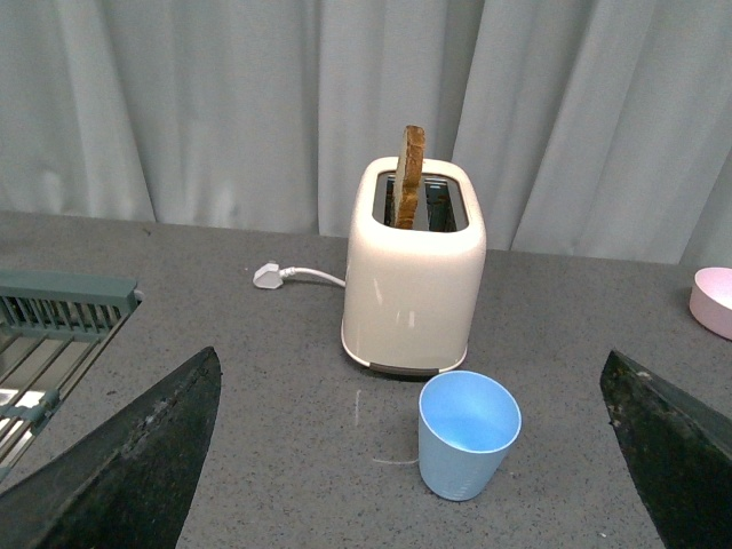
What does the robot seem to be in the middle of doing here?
Possibly making toast

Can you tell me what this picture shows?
A cream-coloured appliance with a slice of bread sticking out stands on a grey speckled surface, with a light blue cup in front, a grey-green rack to the left, a pink item at the right edge and pale curtains behind.

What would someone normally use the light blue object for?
Holding drinks

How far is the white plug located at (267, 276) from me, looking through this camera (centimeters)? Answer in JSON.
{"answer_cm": 59.8}

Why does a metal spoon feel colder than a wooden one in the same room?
Metal conducts heat away from your hand faster than wood does.

